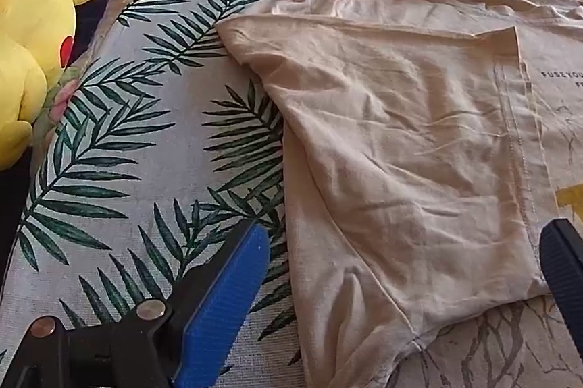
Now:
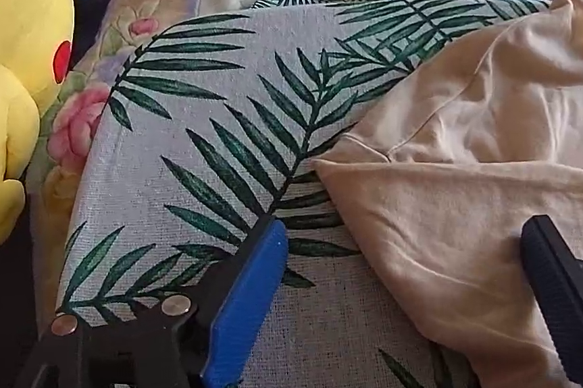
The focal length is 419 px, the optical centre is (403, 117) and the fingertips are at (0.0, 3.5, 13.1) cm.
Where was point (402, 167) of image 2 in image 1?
[250, 15]
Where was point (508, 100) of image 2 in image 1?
[321, 4]
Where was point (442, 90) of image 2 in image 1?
out of view
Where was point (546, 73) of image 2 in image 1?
out of view
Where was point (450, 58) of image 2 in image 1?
out of view
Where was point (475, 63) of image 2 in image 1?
out of view
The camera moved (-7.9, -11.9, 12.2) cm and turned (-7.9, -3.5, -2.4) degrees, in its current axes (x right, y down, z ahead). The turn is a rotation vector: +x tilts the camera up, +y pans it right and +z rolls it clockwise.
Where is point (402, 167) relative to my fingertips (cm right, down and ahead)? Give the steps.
In image 1: (250, 15)
Lens distortion: noticeable, but triangulation still works here
With the camera's turn undone = (250, 15) rotated by (7.9, 3.5, 2.4) degrees = (278, -52)
Disparity in y = -52 - 167 = -219 px
Pixels from centre = -52 - 117 = -169 px
Depth = (focal length * move down - pixels from centre * move ahead) / disparity = (419 * (-11.9) - (-169) * 12.2) / (-219) = (-4986.1 - (-2061.8)) / (-219) = -2924.3 / (-219) = 13.4 cm
Right of the camera = (x - centre x) * depth / focal length = (402 - 403) * 13.4 / 419 = 0.0 cm
Down from the camera = (y - centre y) * depth / focal length = (167 - 117) * 13.4 / 419 = 1.6 cm
Offset = (right, down, depth) - fingertips = (0.0, 1.6, 13.4) - (0.0, 3.5, 13.1) = (0.0, -1.9, 0.3) cm
Is that point where the fingertips would close? maybe
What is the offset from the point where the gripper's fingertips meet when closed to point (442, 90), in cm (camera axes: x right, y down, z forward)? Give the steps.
In image 1: out of view, so can't triangulate
Depth ≈ 15.6 cm
Right of the camera = (x - centre x) * depth / focal length = (442 - 403) * 15.6 / 419 = 1.5 cm
Down from the camera = (y - centre y) * depth / focal length = (90 - 117) * 15.6 / 419 = -1.0 cm
Offset = (right, down, depth) - fingertips = (1.5, -1.0, 15.6) - (0.0, 3.5, 13.1) = (1.5, -4.5, 2.5) cm
Is that point where the fingertips would close? no
